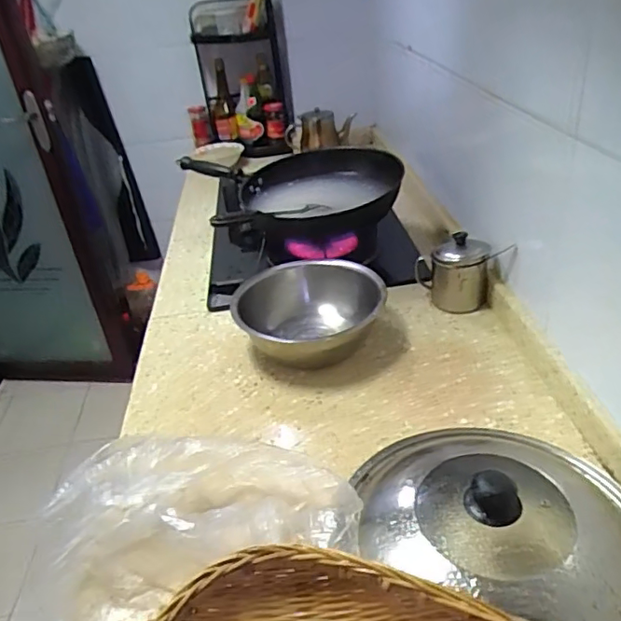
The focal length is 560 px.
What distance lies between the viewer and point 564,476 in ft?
1.977

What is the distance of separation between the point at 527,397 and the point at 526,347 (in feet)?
0.321

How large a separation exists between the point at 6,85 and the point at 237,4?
664mm

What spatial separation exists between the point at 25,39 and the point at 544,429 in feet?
5.141

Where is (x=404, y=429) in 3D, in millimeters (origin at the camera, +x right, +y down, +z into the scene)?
(125, 159, 746)

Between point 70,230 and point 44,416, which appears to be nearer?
point 70,230

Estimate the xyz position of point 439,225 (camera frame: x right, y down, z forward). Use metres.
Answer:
(0.301, -0.199, 1.305)

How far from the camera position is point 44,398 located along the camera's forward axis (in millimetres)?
2148

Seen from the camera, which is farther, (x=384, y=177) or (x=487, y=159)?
(x=487, y=159)

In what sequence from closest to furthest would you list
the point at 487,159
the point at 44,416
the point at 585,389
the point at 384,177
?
the point at 585,389 → the point at 384,177 → the point at 487,159 → the point at 44,416

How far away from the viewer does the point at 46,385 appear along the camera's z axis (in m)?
2.216

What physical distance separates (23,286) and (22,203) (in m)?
0.335

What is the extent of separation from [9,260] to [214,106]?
2.873 feet

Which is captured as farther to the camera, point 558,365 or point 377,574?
point 558,365

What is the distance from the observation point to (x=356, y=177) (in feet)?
3.853

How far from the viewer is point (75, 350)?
211.6cm

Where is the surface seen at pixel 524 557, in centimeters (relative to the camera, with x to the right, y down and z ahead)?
(19.4, 22.3, 50.6)

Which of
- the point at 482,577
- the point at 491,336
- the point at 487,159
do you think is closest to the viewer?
the point at 482,577

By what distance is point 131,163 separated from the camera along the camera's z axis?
200.6 cm

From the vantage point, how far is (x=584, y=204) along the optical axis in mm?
1206

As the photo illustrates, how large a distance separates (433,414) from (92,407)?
1.630m

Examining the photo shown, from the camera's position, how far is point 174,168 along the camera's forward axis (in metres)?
2.008

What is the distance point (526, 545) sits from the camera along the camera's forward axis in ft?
1.692
